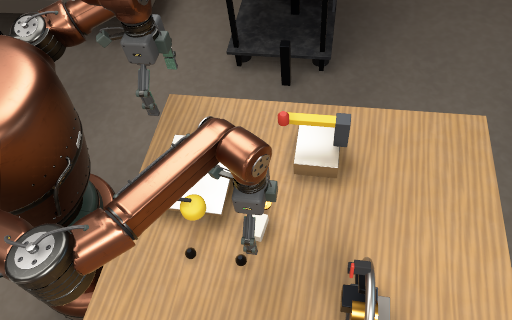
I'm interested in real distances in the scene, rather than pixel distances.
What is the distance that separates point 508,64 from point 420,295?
1927 millimetres

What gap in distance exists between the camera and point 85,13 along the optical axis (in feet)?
3.455

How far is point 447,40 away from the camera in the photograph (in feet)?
7.989

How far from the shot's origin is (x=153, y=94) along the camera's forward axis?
94.48 inches

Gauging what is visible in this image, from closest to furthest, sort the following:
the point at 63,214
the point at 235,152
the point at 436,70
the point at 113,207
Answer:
the point at 113,207 → the point at 235,152 → the point at 63,214 → the point at 436,70

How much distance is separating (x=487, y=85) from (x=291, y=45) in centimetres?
106.3

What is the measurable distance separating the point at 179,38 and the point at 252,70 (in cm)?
57.3

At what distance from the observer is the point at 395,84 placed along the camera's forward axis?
7.479 feet

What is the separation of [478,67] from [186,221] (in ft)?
6.550

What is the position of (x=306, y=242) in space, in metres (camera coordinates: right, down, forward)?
(0.117, 0.191, 0.966)

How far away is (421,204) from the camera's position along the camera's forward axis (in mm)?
994

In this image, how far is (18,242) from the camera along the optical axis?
2.104ft

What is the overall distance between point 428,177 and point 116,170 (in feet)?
5.152

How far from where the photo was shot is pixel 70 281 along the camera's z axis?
0.635 m

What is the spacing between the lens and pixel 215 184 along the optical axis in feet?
3.375

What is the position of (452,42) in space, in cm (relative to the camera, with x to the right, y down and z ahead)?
(113.8, -68.0, 242.2)

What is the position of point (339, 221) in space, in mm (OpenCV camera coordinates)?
(197, 145, 989)

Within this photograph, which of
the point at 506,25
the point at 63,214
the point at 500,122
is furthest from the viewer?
the point at 506,25

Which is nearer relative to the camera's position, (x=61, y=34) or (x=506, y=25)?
(x=61, y=34)

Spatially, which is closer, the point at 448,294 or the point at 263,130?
the point at 448,294

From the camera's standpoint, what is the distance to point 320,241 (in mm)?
965

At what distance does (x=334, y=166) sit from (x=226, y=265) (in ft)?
1.142

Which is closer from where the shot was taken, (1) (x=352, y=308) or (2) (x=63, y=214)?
(1) (x=352, y=308)
